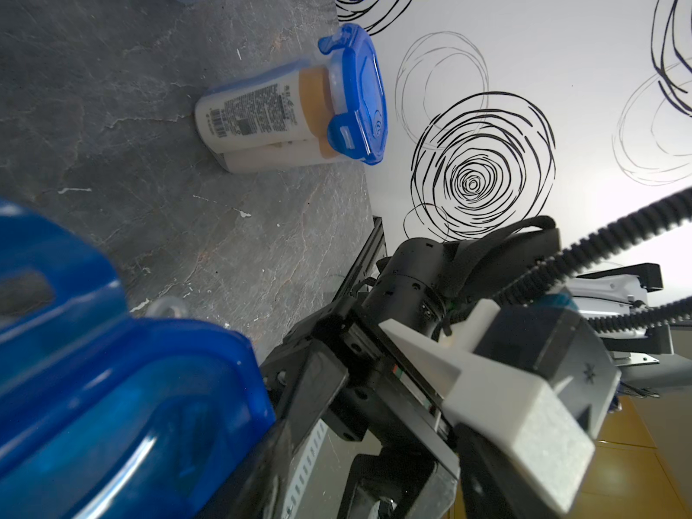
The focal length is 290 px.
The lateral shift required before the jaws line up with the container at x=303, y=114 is 5 centimetres left.
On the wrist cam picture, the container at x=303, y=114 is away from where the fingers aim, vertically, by 8 centimetres up.
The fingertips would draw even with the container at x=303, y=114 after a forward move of 17 centimetres.
